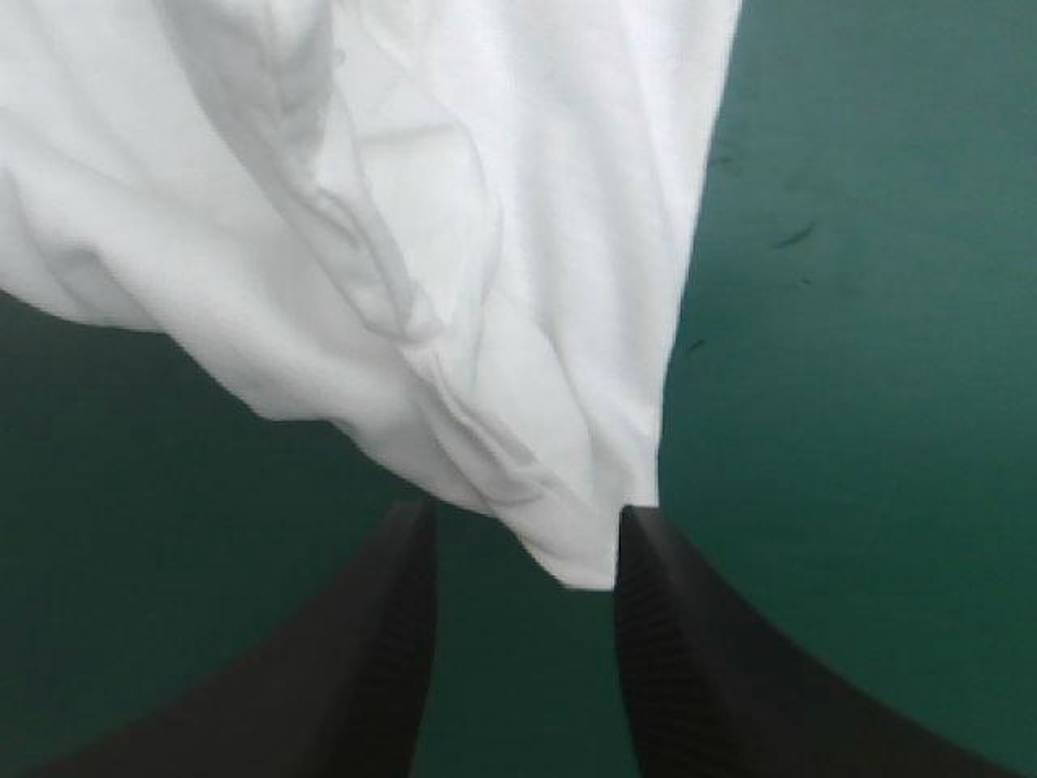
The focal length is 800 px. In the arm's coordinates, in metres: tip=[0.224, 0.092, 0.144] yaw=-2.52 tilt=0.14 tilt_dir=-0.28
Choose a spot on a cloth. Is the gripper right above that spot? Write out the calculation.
Cloth: pixel (448, 252)
Where the gripper would land: (537, 479)
Gap right in the picture ≈ -0.017 m
Gap up in the picture ≈ 0.043 m
Picture right, in the arm's axes = (cos(yaw), sin(yaw)) = (cos(-2.52), sin(-2.52)) = (-0.813, -0.582)
Picture up, in the arm's axes = (-sin(yaw), cos(yaw)) = (0.582, -0.813)
Move = gap right × picture right + gap up × picture up = -0.017 × (-0.813, -0.582) + 0.043 × (0.582, -0.813) = (0.039, -0.025) m
Target = tip + move = (0.224, 0.092) + (0.039, -0.025) = (0.263, 0.067) m
Distance to move = √(0.039² + (-0.025)²) = 0.046 m
Lined up (within 0.02 m)? 0.046 ≥ 0.02, so no
